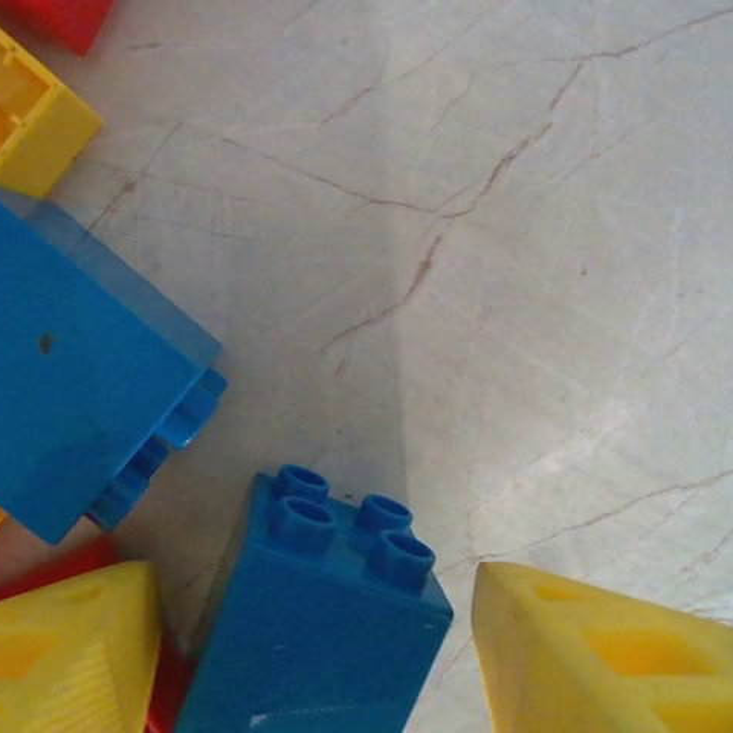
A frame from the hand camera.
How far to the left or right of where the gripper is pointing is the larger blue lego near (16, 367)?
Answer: Left by 39 mm.
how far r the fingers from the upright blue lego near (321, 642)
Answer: 12 mm.
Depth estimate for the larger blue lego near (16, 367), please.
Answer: 76 mm.
